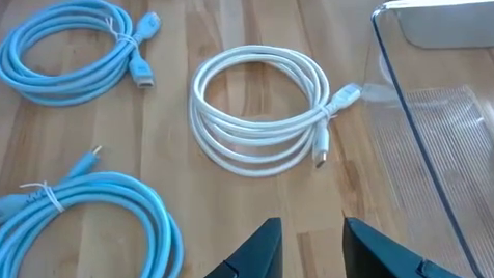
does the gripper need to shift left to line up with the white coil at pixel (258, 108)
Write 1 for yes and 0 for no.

1

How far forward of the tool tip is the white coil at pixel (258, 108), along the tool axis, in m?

0.254

